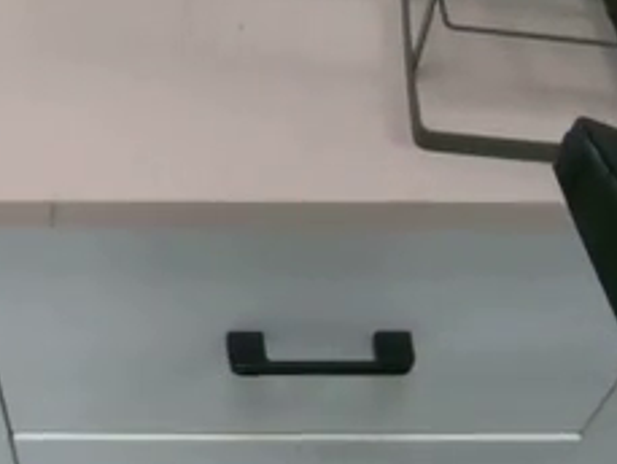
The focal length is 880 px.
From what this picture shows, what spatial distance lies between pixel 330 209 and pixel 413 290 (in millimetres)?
91

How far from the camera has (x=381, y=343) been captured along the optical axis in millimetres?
516

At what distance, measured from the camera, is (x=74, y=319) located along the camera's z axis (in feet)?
1.548

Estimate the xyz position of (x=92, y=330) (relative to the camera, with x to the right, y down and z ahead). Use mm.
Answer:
(-120, 54, 480)

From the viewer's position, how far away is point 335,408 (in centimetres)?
56.9

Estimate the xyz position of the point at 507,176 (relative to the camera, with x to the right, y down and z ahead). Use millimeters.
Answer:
(91, -27, 437)

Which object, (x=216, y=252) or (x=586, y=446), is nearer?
(x=216, y=252)

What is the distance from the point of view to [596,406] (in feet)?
1.969

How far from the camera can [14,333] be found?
18.73 inches

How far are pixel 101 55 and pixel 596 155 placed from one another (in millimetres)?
380

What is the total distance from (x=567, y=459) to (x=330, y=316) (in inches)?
9.90

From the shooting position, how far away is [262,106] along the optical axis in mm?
451

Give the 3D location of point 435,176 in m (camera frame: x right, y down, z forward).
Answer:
(0.057, -0.026, 0.431)

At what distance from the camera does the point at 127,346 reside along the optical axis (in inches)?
19.60

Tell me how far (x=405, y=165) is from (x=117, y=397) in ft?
0.771

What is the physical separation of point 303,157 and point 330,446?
0.251m

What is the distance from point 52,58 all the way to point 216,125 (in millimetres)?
102

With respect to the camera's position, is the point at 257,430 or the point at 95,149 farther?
the point at 257,430

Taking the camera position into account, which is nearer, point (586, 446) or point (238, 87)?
point (238, 87)

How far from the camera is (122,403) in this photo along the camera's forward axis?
0.544m

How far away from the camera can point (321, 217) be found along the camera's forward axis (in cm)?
41.3
